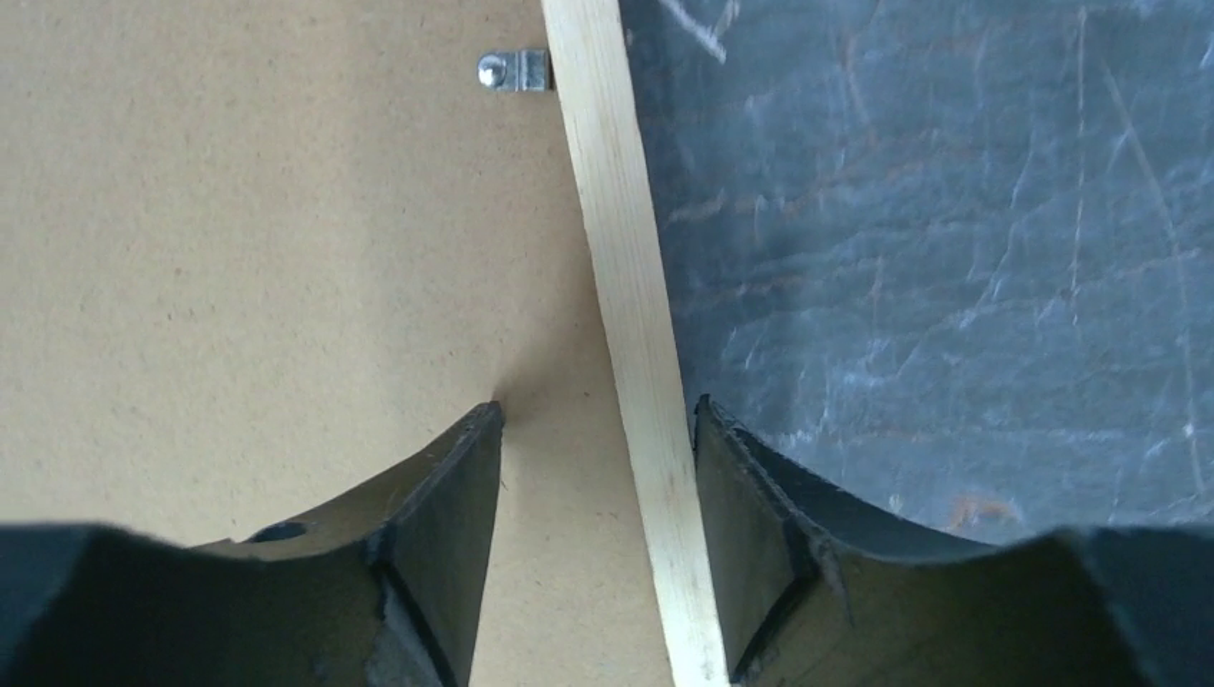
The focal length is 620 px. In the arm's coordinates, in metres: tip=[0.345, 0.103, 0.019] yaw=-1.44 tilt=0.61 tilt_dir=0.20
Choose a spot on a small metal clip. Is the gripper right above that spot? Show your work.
Small metal clip: at (516, 70)
Spot straight below the gripper: (600, 395)
Error right in the picture ≈ -0.019 m
Error up in the picture ≈ 0.078 m
Picture right, in the arm's axes = (cos(yaw), sin(yaw)) = (cos(-1.44), sin(-1.44)) = (0.130, -0.991)
Picture up, in the arm's axes = (-sin(yaw), cos(yaw)) = (0.991, 0.130)
Move = error right · picture right + error up · picture up = -0.019 · (0.130, -0.991) + 0.078 · (0.991, 0.130) = (0.075, 0.029) m
New position = tip + move = (0.345, 0.103) + (0.075, 0.029) = (0.420, 0.132) m
Length of the move = √(0.075² + 0.029²) = 0.080 m
Lined up (within 0.02 m)? 0.080 ≥ 0.02, so no
